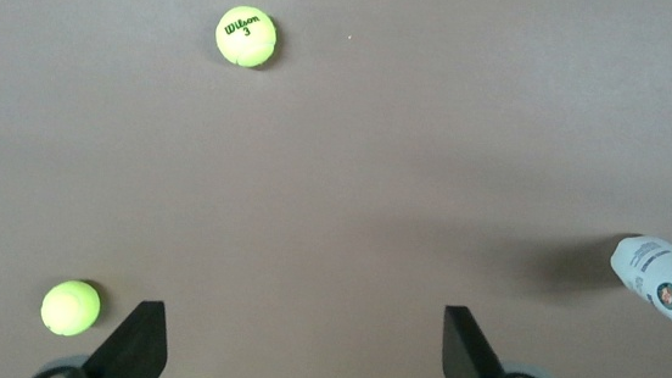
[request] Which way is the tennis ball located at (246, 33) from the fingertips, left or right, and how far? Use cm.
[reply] 9.0 cm left
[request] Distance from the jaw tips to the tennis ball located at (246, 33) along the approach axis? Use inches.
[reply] 15.1 in
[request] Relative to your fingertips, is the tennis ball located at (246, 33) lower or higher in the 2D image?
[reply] higher
